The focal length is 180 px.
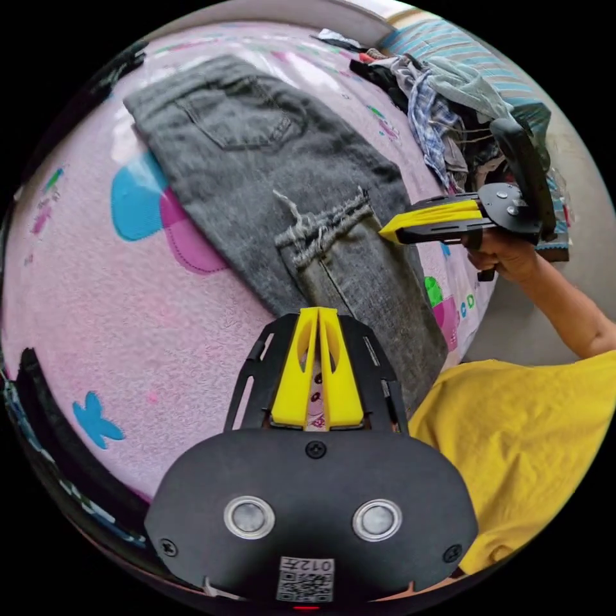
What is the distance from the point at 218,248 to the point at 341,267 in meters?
0.132

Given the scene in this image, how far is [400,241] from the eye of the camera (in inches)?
7.81

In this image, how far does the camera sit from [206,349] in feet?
0.531

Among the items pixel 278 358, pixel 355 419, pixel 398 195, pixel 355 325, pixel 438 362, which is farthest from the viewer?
pixel 438 362

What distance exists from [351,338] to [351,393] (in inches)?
1.33

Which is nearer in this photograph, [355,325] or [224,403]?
[355,325]

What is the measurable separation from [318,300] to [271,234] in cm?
8.6

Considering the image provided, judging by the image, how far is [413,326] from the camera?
244 mm

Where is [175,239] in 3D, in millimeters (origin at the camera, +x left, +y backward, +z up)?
(137, -143, 74)

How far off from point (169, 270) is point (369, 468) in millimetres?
208

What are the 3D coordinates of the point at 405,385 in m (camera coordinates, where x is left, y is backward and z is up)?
(-0.146, -0.244, -0.113)

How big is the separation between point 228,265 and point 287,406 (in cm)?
15.1

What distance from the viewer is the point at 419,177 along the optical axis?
0.313m

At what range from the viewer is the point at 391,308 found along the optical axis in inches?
8.85

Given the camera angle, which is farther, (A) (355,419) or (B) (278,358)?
(B) (278,358)

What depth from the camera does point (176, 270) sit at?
0.146 metres

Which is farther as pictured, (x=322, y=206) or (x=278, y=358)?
(x=322, y=206)

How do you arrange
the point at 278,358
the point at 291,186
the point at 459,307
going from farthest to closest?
the point at 459,307 → the point at 291,186 → the point at 278,358

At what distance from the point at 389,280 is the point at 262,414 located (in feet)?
0.713

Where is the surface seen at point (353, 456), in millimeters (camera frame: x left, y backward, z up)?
(-13, -44, -44)

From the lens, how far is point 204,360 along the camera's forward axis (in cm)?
16.1

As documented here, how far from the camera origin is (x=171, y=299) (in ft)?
0.480

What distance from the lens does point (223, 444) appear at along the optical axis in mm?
45
